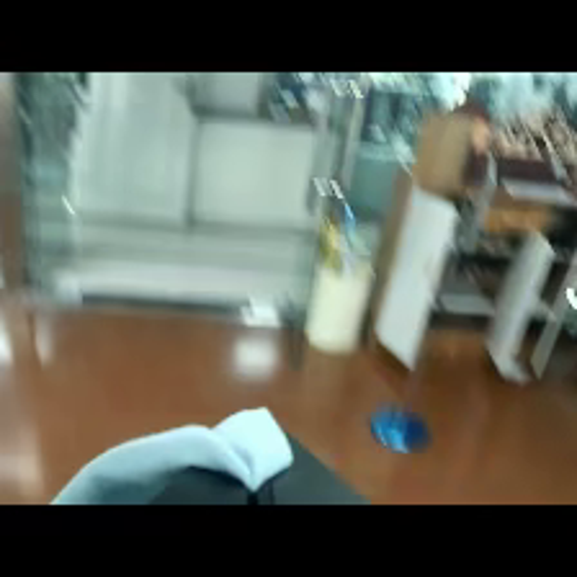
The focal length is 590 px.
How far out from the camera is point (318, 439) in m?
1.079

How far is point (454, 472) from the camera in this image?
1.038 meters

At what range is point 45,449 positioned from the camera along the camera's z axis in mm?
982

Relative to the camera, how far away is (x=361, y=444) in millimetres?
1077

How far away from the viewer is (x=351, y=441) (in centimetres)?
108.3

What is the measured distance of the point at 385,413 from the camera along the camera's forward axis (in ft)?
3.851

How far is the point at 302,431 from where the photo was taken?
1.093 m

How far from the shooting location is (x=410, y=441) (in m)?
1.101

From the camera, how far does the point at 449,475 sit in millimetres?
1031
